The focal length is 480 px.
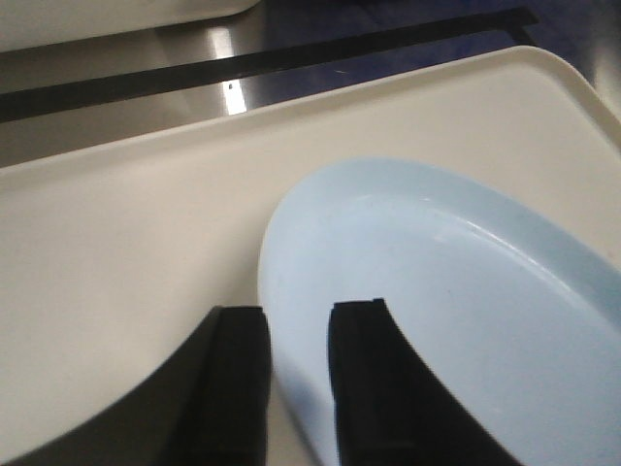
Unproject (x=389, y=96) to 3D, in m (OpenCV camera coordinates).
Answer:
(0.050, -0.067, 0.273)

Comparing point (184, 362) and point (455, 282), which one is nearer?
point (184, 362)

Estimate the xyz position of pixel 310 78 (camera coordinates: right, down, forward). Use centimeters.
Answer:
(0.5, -7.6, 26.7)

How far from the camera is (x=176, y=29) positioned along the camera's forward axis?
258mm

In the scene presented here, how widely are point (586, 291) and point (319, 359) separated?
14.5 cm

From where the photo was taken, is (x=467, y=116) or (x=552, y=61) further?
(x=552, y=61)

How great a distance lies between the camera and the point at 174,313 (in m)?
0.186

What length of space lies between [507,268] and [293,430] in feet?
0.430

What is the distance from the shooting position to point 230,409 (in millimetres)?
72

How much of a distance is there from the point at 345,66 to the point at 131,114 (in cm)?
12.6

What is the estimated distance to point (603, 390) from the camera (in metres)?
0.217

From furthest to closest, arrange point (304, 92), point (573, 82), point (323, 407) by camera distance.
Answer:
point (573, 82)
point (304, 92)
point (323, 407)

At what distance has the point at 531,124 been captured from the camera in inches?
11.71

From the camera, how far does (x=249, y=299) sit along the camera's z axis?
0.197 m

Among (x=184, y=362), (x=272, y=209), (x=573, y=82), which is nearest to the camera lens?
(x=184, y=362)

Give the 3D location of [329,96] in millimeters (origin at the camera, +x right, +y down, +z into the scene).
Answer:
(15, -61, 251)

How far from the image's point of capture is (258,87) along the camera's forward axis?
0.253 m

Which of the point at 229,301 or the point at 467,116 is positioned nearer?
the point at 229,301

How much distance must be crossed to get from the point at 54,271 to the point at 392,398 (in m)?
0.149

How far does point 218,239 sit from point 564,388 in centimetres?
16.6

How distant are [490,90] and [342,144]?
0.392ft

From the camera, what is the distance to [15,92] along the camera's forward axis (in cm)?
21.5

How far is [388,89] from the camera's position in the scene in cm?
27.2
